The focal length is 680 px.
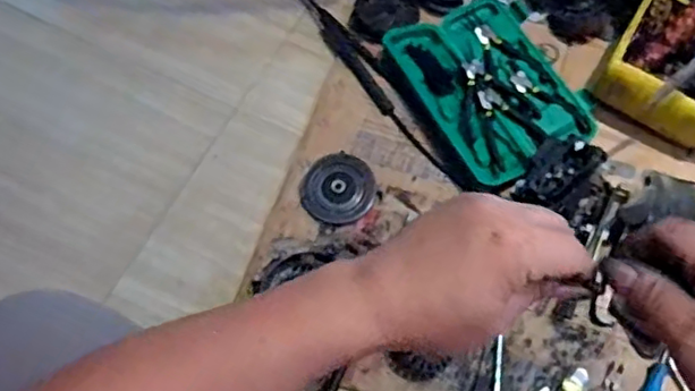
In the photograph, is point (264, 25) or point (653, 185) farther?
point (264, 25)

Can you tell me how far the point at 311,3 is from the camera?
112.8 centimetres

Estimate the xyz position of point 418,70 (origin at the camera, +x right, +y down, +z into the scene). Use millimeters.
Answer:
(108, -184, 1022)

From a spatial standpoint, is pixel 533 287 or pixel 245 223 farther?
pixel 245 223

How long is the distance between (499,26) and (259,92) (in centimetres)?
38.1

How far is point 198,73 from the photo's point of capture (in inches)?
42.26

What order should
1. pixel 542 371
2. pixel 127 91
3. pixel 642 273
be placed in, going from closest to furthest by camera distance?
pixel 642 273 < pixel 542 371 < pixel 127 91

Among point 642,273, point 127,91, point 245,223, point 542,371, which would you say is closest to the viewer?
point 642,273

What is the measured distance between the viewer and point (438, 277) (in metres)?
0.322

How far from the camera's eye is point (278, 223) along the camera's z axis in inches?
37.41

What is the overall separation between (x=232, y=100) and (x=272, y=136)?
3.42 inches

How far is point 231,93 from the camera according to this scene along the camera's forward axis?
1.051 m

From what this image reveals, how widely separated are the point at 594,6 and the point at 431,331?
0.863 meters

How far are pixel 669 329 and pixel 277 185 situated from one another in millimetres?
732

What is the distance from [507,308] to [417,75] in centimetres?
72.8

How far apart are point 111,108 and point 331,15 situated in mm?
366

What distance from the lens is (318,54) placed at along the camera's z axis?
1.076 metres

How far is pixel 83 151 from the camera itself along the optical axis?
1.036 m

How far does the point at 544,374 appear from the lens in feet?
2.720

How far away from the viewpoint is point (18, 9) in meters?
1.157

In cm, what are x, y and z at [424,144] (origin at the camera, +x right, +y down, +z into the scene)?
(11.4, -7.3, 98.9)

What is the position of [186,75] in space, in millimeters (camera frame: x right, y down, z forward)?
(-241, -180, 1071)
